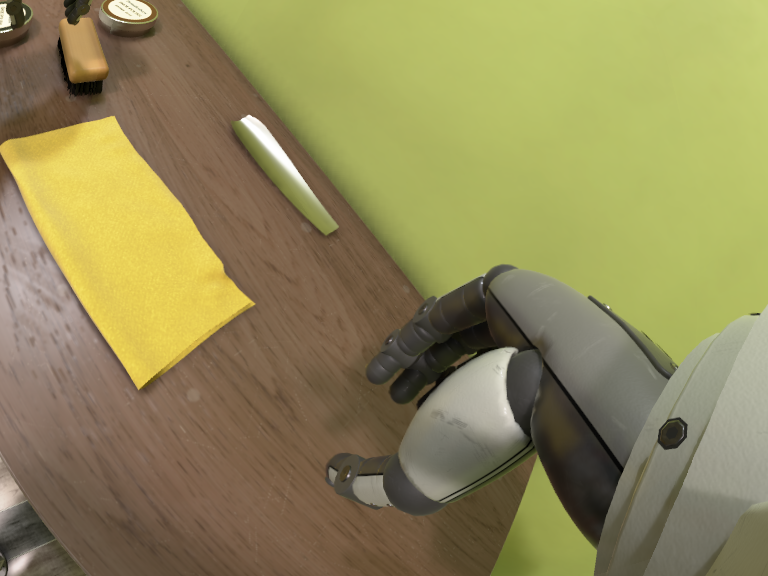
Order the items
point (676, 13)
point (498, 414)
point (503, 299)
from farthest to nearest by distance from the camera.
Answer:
point (676, 13) → point (503, 299) → point (498, 414)

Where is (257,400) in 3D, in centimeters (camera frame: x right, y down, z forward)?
(-9.4, 8.4, 28.0)

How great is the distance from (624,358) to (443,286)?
1.279 feet

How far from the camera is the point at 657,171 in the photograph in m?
0.281

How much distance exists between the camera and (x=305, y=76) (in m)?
0.419

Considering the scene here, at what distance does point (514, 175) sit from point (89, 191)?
1.237 ft

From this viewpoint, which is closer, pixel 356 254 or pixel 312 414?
pixel 312 414

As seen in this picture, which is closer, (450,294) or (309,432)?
(450,294)

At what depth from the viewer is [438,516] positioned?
32.4 cm

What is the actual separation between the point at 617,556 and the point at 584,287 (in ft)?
1.217

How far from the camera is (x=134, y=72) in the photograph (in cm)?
33.9

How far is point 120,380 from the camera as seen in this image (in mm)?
220

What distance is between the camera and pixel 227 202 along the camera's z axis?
13.70 inches

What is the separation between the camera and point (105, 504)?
17.6 cm

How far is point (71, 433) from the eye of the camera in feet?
0.598

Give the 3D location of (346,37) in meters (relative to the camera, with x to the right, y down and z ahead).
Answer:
(-0.041, -0.272, 0.373)

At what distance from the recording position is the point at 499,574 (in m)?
0.656

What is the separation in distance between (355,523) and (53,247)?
1.006ft

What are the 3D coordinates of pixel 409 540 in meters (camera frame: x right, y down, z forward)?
(0.022, 0.216, 0.294)

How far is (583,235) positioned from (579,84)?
0.459 ft

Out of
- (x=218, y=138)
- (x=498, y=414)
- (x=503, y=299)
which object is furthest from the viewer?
(x=218, y=138)

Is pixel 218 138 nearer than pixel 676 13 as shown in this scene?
No

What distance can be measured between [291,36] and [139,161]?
0.790 feet
